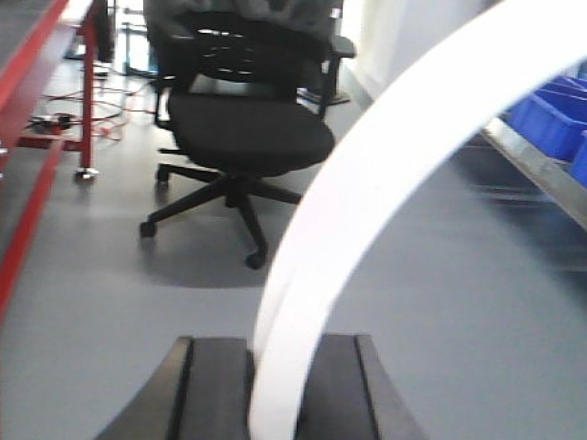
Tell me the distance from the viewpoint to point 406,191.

9 cm

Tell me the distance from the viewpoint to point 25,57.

113 cm

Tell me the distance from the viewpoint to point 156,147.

266 cm

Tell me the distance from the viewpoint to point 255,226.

206 cm

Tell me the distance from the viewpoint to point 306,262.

9 cm

